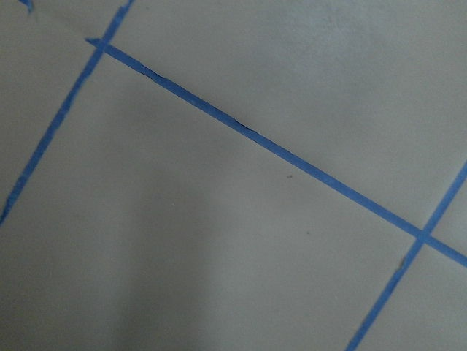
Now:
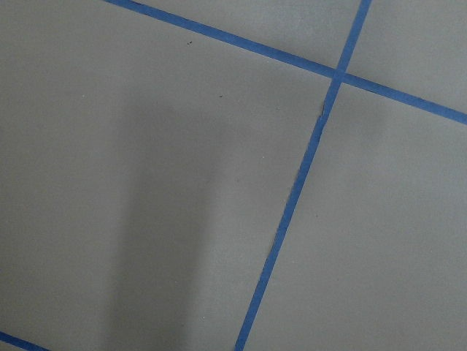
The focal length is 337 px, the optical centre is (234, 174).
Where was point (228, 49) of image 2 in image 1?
[325, 189]
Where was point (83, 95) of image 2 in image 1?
[172, 202]
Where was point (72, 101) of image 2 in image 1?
[160, 205]
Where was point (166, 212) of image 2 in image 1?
[229, 331]
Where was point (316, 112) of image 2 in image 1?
[394, 267]
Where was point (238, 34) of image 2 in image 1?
[337, 177]
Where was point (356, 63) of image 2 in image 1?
[441, 229]
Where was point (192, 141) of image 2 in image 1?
[270, 269]
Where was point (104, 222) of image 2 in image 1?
[166, 329]
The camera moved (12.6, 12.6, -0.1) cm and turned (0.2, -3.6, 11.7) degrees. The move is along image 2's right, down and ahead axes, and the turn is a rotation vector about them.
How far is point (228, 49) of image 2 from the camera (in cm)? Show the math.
Same point in image 1: (325, 189)
Lens distortion: small
Without the rotation = (325, 189) rotated by (-0.2, 3.6, -11.7) degrees = (349, 169)
Parallax in x = 349 - 228 = 121 px
Pixels from centre = 349 - 234 = 115 px
Depth = (focal length · move right - pixels from centre · move ahead) / parallax = (337 · 12.6 - 115 · (-0.1)) / 121 = (4246.2 - (-11.5)) / 121 = 4257.7 / 121 = 35.2 cm
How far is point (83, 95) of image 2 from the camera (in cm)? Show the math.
Same point in image 1: (172, 202)
Lens distortion: small
Without the rotation = (172, 202) rotated by (-0.2, 3.6, -11.7) degrees = (201, 213)
Parallax in x = 201 - 83 = 118 px
Pixels from centre = 201 - 234 = -33 px
Depth = (focal length · move right - pixels from centre · move ahead) / parallax = (337 · 12.6 - (-33) · (-0.1)) / 118 = (4246.2 - 3.3) / 118 = 4242.9 / 118 = 36.0 cm
